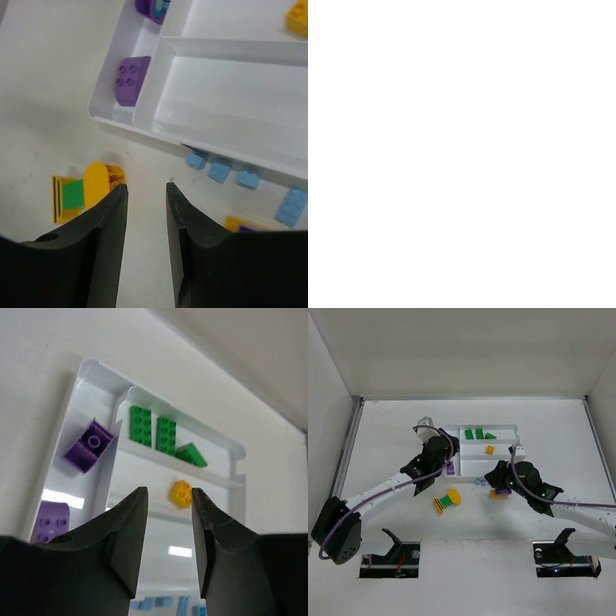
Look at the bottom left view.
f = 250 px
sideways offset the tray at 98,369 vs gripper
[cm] About 10 cm to the left, I think.
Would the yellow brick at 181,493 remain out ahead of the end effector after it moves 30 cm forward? No
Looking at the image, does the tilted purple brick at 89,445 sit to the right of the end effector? No
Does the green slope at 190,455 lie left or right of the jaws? Right, that's it.
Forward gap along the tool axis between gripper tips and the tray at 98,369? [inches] It's 8 in.
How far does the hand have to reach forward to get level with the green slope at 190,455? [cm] 18 cm along the approach axis.
